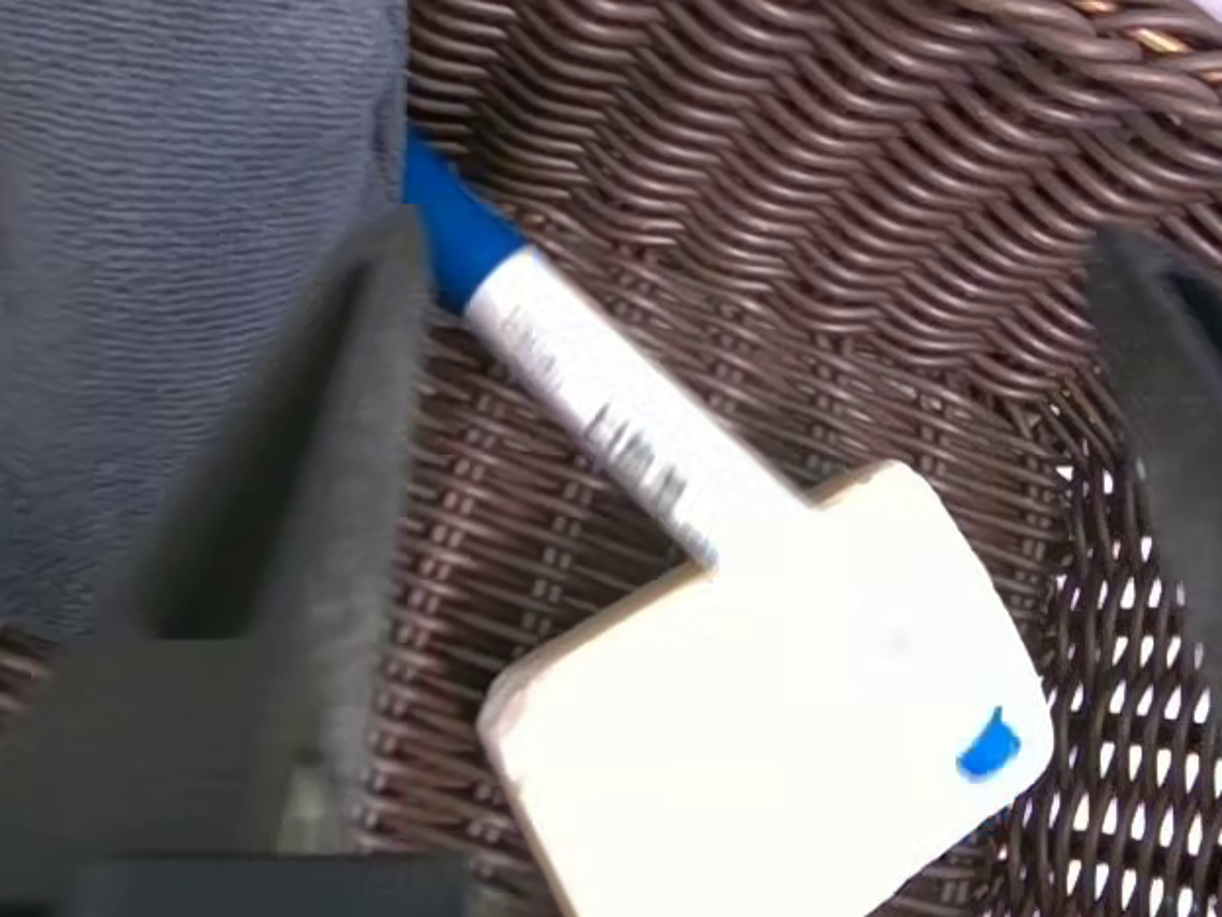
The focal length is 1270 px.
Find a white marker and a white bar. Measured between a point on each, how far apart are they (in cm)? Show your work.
White marker: pixel (600, 392), depth ≈ 21.3 cm
White bar: pixel (758, 735), depth ≈ 20.6 cm
Offset across the image ≈ 6.1 cm
Depth offset = 21.3 − 20.6 = 0.7 cm
Straight-line distance = √(offset across the image² + depth offset²) = √(6.1² + 0.7²) = 6.1 cm
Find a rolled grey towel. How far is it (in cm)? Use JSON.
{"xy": [157, 89], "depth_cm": 14.9}
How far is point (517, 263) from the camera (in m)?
0.22
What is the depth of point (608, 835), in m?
0.20
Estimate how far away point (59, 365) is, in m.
0.16
